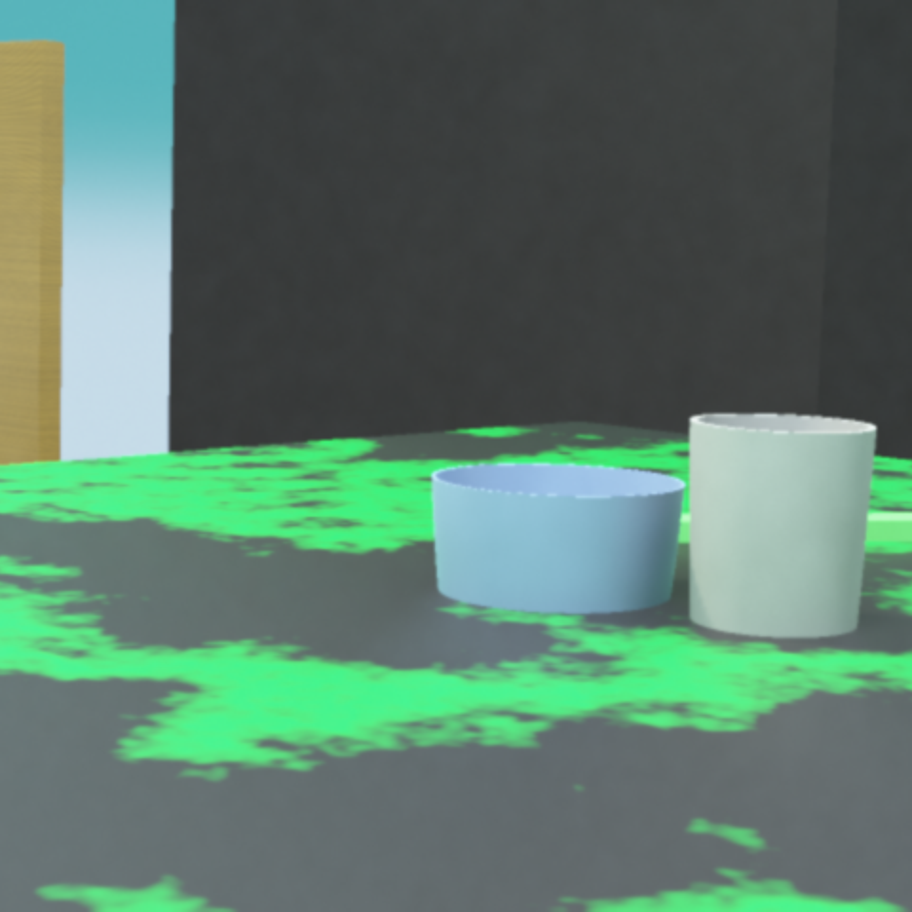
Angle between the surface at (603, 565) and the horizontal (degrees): 85
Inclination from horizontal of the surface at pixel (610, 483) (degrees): 87
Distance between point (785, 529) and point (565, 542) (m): 0.079
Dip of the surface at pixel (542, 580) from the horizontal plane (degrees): 84
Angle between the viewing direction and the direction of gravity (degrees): 83
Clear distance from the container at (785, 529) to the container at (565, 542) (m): 0.010
